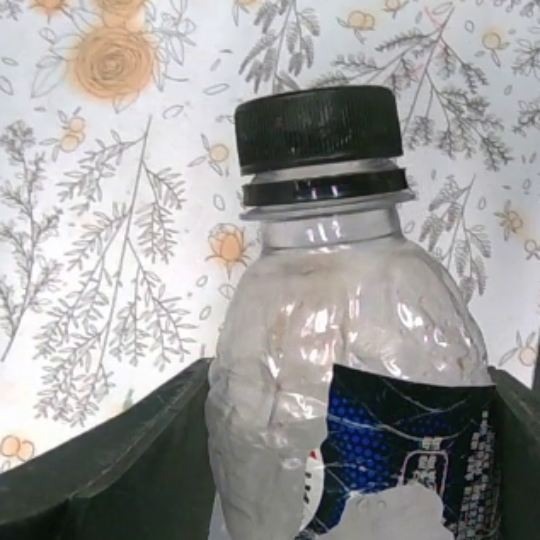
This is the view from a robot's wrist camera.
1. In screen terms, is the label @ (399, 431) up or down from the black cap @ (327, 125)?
Down.
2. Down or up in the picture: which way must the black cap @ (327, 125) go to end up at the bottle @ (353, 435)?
Down.
